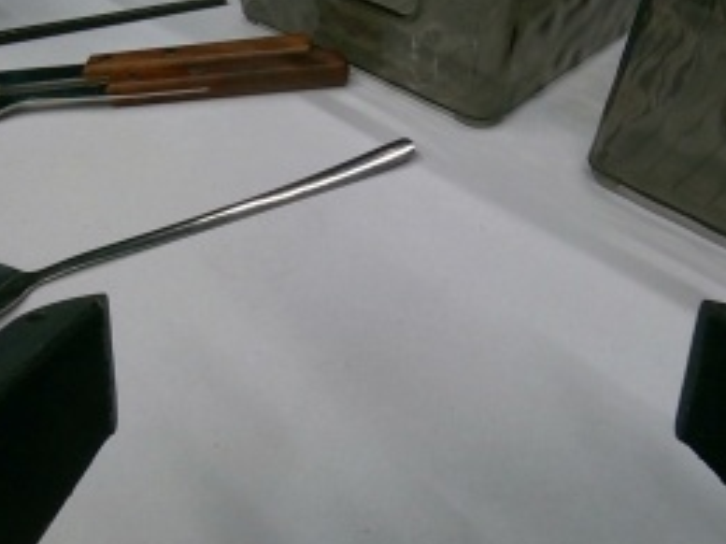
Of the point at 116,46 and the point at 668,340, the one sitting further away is the point at 116,46.
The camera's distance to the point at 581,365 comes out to 16 cm.
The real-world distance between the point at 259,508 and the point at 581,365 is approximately 9 cm.
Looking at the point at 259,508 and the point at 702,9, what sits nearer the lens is the point at 259,508.
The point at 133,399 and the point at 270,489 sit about 4 cm from each other.
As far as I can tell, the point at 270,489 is 14 cm from the camera.
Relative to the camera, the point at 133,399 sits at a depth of 15 cm.
